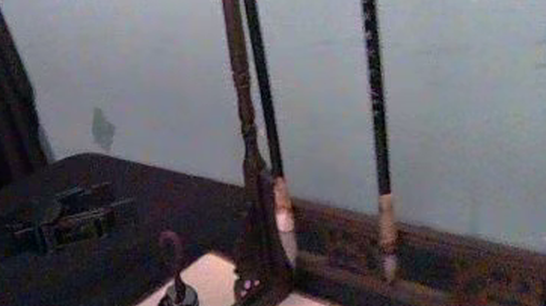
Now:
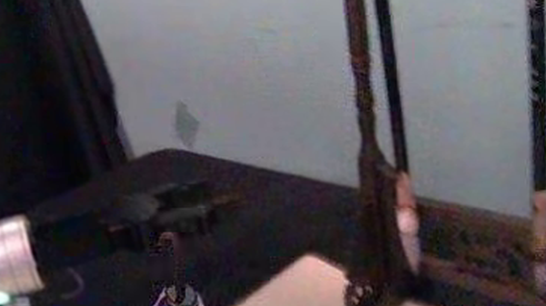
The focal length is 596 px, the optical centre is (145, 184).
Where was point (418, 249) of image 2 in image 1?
[295, 245]
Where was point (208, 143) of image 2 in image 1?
[123, 147]
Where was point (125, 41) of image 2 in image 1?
[44, 49]
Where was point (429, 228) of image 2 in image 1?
[302, 226]
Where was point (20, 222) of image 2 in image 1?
out of view
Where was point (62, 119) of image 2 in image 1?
out of view
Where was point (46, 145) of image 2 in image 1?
out of view
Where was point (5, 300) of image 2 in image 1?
out of view
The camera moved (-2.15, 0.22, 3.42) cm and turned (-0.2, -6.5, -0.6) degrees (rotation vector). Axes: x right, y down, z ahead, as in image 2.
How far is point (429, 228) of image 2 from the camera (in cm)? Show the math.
Match in image 1: (302, 226)
Lens distortion: small
Without the rotation = (302, 226) rotated by (0.2, 6.5, 0.6) degrees = (376, 228)
Shift in x = 376 - 429 = -53 px
Pixels from centre = 376 - 145 = 231 px
Depth = (focal length * move right - pixels from centre * move ahead) / shift = (596 * (-2.15) - 231 * 3.42) / (-53) = (-1281.4 - 790.02) / (-53) = -2071.42 / (-53) = 39.1 cm
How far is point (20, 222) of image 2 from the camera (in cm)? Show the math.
Match in image 1: out of view, so can't triangulate
Depth: about 42.3 cm
